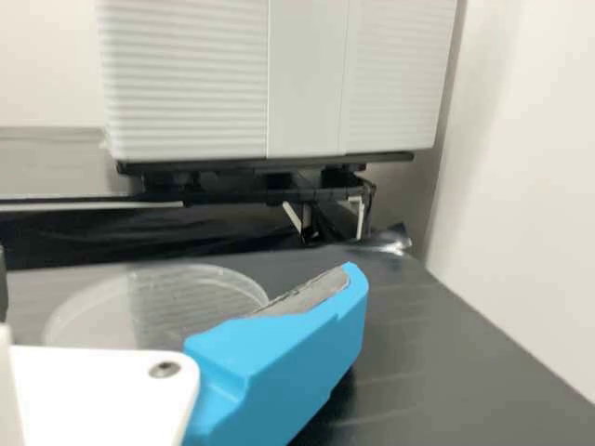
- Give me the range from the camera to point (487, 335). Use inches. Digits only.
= 7.6
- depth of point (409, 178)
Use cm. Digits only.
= 55.1
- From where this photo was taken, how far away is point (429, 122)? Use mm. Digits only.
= 437
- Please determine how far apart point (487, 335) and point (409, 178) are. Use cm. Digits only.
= 38.0
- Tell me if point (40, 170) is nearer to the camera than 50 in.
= yes
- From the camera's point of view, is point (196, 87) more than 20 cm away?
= yes
